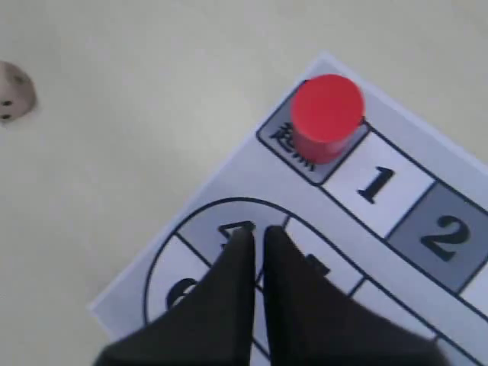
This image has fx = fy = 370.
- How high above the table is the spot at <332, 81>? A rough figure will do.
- It's 5 cm up.
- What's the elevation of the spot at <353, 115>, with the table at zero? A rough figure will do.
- Its height is 5 cm.
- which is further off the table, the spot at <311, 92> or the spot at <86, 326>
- It's the spot at <311, 92>.
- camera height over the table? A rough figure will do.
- It's 23 cm up.
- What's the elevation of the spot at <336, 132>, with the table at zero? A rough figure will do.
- Its height is 5 cm.
